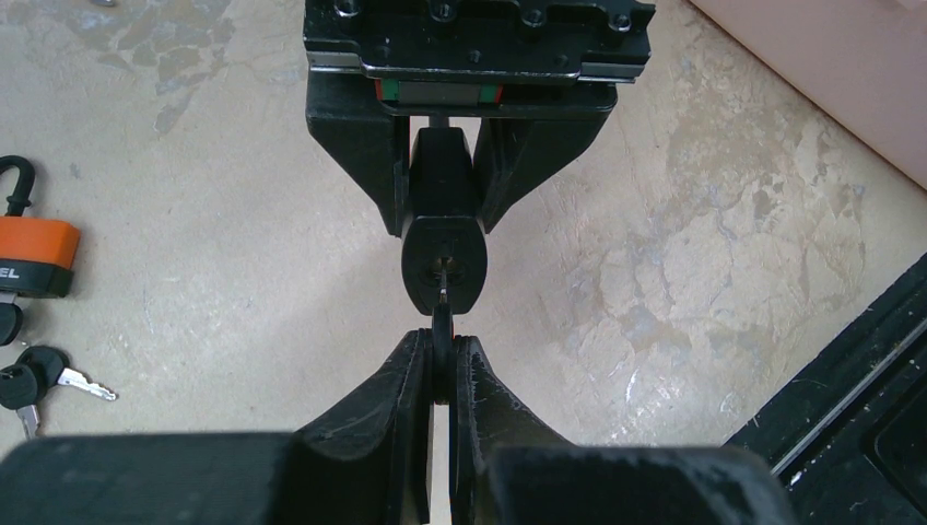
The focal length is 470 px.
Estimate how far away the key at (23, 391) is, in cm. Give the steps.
Actual size ≈ 3.5 cm
Edges: (23, 363), (23, 428)
Apparent size = 428 - 363 = 65 px
Depth = focal length · actual size / apparent size = 470 · 3.5 / 65 = 25.3 cm
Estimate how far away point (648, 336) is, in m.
0.294
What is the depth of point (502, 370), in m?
0.281
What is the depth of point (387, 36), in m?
0.102
